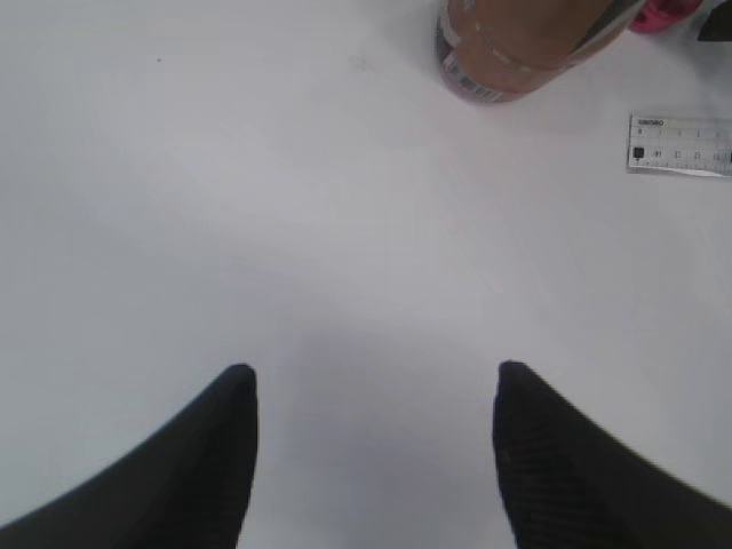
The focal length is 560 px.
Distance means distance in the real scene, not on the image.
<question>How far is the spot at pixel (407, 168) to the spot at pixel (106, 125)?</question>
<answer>Around 0.136 m.</answer>
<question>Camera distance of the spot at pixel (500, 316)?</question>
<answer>Around 0.277 m.</answer>
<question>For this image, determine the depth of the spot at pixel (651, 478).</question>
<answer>Around 0.077 m.</answer>
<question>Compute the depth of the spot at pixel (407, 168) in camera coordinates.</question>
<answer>Around 0.268 m.</answer>
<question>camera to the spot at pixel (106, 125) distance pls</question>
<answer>Around 0.248 m.</answer>
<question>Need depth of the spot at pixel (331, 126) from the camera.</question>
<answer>Around 0.262 m.</answer>
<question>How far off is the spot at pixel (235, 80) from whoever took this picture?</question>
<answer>Around 0.255 m.</answer>
